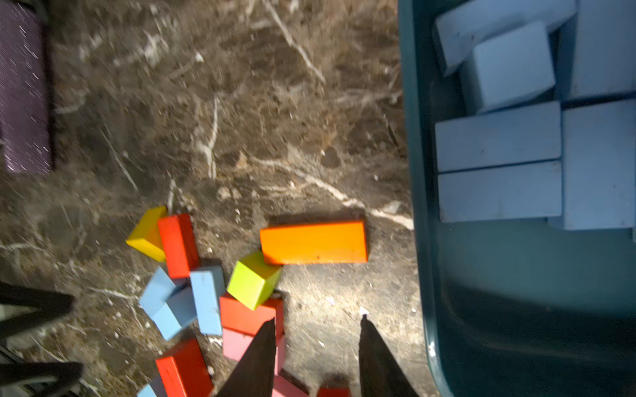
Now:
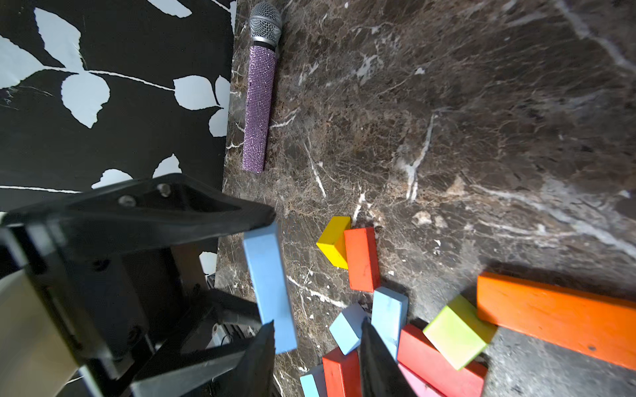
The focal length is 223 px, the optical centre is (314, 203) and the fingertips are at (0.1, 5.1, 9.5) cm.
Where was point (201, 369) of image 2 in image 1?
out of view
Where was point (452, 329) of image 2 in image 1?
[242, 279]
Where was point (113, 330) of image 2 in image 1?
out of view
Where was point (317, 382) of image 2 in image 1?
[155, 388]
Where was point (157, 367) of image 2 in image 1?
out of view
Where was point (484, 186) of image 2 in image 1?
[257, 157]
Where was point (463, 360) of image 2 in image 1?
[254, 300]
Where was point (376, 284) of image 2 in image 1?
[193, 265]
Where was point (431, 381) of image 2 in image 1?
[246, 329]
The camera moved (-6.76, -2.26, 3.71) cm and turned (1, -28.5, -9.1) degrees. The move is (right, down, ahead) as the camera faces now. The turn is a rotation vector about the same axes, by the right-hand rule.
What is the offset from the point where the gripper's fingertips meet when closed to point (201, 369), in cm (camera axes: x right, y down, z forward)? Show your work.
Same point in image 1: out of view, so can't triangulate
Depth ≈ 11.6 cm
Right of the camera ≈ -5.9 cm
Down from the camera ≈ 8.0 cm
From the fingertips = (right, down, depth) - fingertips = (-5.9, 8.0, 11.6) - (0.1, 5.1, 9.5) = (-6.0, 2.9, 2.1) cm
Between the fingers? no
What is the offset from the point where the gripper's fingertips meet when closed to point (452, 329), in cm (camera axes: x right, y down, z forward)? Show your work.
Same point in image 1: (242, 279)
Lens distortion: small
Without the rotation = (242, 279) rotated by (-1, 28.5, 9.1) degrees = (344, 277)
Shift in x = 344 - 452 = -108 px
Pixels from centre = 344 - 314 = 30 px
Depth = (focal length × move right - pixels from centre × move ahead) / shift = (223 × (-6.76) - 30 × 3.71) / (-108) = (-1507.48 - 111.3) / (-108) = -1618.78 / (-108) = 15.0 cm
Right of the camera ≈ 9.3 cm
Down from the camera ≈ 7.9 cm
From the fingertips = (right, down, depth) - fingertips = (9.3, 7.9, 15.0) - (0.1, 5.1, 9.5) = (9.2, 2.8, 5.5) cm
Between the fingers? no
